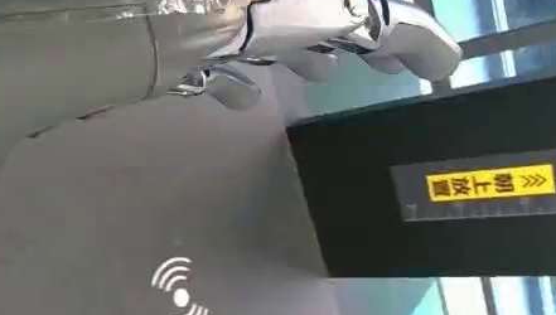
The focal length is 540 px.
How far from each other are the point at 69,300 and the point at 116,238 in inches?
1.74

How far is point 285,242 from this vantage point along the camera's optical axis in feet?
1.49

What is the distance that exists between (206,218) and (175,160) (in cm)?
4.7

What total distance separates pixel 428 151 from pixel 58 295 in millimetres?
267

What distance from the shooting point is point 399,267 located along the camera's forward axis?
0.45 m

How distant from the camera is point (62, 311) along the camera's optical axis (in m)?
0.29

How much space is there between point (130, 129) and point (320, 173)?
0.596 feet

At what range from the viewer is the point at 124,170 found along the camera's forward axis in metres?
0.33

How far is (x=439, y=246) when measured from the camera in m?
0.42

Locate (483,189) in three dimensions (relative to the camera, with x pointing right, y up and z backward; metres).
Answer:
(0.152, -0.024, -0.386)

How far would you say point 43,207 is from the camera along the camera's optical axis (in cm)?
28.5

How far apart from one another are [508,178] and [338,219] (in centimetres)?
15.2

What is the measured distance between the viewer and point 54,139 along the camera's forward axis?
296 mm

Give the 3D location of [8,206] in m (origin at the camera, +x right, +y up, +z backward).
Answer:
(-0.129, -0.024, -0.271)

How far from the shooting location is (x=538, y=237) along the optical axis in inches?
14.66

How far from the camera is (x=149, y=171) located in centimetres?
34.6

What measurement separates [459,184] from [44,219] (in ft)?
0.91

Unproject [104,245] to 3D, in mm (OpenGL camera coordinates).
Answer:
(-98, -50, -312)
